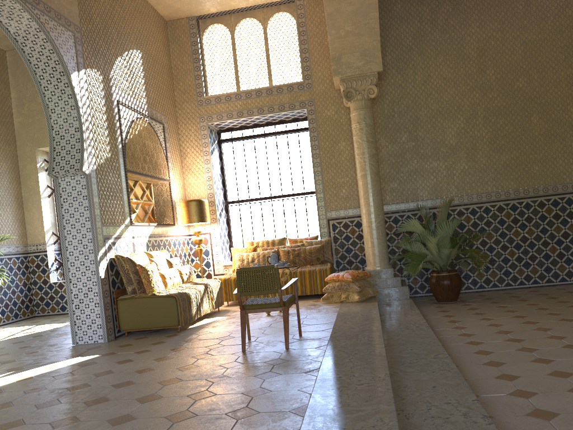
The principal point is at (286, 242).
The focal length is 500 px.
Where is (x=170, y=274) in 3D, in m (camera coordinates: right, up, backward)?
(-2.45, -0.66, -10.44)

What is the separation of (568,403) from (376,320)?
379cm

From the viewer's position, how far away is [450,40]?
12766 mm

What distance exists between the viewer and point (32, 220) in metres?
14.8

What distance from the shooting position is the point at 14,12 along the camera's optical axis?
25.8 feet

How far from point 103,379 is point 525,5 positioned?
42.3 ft

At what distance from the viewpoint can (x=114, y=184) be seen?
10020 mm

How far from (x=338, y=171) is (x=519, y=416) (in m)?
9.32

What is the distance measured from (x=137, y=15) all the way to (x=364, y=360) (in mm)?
10245

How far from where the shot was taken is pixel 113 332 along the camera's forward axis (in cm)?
940

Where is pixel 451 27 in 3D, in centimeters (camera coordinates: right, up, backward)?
(425, 554, -1277)

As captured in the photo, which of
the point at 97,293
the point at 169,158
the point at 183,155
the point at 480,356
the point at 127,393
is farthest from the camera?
the point at 183,155

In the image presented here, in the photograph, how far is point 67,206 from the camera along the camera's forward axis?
914cm

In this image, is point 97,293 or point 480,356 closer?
point 480,356

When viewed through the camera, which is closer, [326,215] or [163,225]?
[163,225]

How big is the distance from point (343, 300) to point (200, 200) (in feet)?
15.2

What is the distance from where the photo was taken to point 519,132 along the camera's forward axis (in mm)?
12574

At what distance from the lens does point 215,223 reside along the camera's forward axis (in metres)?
13.9

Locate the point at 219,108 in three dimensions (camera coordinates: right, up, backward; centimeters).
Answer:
(-186, 372, -1377)

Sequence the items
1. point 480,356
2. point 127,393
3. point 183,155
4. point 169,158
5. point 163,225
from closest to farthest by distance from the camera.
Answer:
point 127,393, point 480,356, point 163,225, point 169,158, point 183,155

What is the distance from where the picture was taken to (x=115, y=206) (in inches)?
392

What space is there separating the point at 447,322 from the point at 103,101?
8.04 m

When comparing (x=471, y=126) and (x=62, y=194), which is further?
(x=471, y=126)
